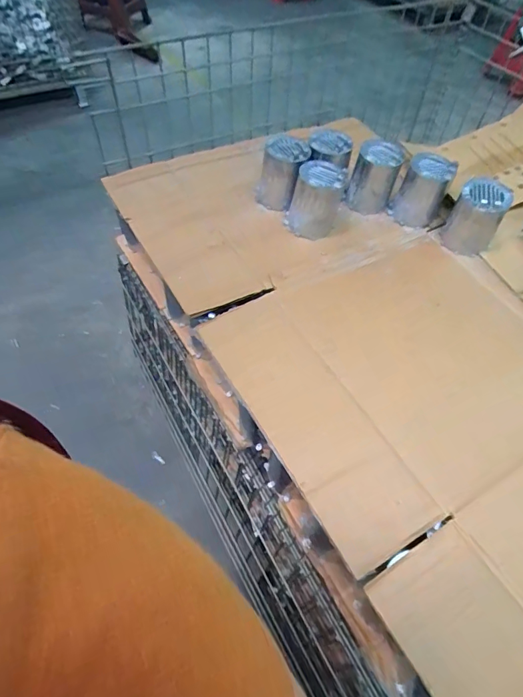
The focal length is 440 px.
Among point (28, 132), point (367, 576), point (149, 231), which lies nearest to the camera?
point (367, 576)

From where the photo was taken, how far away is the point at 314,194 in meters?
0.772

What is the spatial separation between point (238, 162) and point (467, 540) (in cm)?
81.0

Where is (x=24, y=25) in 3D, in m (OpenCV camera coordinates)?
(-1.153, -1.571, 2.139)

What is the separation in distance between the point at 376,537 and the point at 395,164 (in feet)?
2.138

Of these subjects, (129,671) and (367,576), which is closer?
(129,671)

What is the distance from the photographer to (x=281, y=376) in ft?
2.225

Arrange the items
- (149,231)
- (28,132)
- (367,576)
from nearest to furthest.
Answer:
(367,576) < (149,231) < (28,132)

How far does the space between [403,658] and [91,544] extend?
0.590 metres

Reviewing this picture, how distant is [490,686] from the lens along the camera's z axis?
45.8 cm

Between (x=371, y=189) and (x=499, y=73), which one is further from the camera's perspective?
(x=499, y=73)

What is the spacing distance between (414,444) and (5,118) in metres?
2.440

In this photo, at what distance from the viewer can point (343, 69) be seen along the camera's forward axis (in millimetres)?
1071

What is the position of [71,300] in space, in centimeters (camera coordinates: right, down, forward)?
(-72.6, -18.4, 167.9)

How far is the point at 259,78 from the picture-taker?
3.057 ft

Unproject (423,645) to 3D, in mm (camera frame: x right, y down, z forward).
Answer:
(176, 323, 478)

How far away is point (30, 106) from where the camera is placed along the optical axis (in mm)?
2134

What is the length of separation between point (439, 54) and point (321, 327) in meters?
0.892

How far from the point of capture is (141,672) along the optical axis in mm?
128

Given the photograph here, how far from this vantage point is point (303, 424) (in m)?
0.628

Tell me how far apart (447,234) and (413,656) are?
2.241ft

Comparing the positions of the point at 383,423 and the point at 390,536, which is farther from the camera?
the point at 383,423

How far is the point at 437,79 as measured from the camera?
46.38 inches
